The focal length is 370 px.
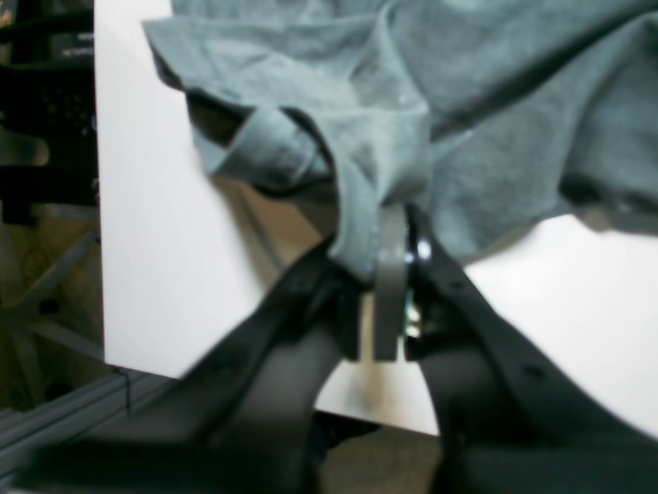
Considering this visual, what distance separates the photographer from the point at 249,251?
0.203m

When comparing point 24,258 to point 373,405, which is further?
point 24,258

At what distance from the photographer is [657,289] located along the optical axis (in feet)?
0.426

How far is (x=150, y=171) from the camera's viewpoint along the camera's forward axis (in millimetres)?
226

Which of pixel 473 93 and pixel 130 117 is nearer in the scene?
pixel 473 93

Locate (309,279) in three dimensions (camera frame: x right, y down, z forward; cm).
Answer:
(-0.4, 0.8, 8.8)

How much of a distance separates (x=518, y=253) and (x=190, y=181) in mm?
173

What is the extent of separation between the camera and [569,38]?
4.69 inches

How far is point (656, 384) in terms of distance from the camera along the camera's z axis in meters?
0.132

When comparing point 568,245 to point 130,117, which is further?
point 130,117

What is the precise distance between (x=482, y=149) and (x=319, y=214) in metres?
0.081

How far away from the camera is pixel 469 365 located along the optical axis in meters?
0.070

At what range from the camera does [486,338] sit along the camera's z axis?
0.066m

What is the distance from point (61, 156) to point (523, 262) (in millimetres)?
1024

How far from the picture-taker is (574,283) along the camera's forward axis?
0.142 meters

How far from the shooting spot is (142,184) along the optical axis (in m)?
0.229

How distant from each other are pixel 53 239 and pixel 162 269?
1.518 m

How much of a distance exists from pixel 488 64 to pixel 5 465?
0.575 m

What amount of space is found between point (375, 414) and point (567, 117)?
153 mm

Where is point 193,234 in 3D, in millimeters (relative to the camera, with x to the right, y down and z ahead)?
(-73, -7, 216)

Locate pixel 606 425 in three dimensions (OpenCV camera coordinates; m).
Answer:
(0.040, 0.026, 0.049)

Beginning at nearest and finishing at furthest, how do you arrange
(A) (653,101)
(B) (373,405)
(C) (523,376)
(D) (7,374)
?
1. (C) (523,376)
2. (A) (653,101)
3. (B) (373,405)
4. (D) (7,374)

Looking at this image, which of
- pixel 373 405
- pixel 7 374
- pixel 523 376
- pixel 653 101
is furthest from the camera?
pixel 7 374
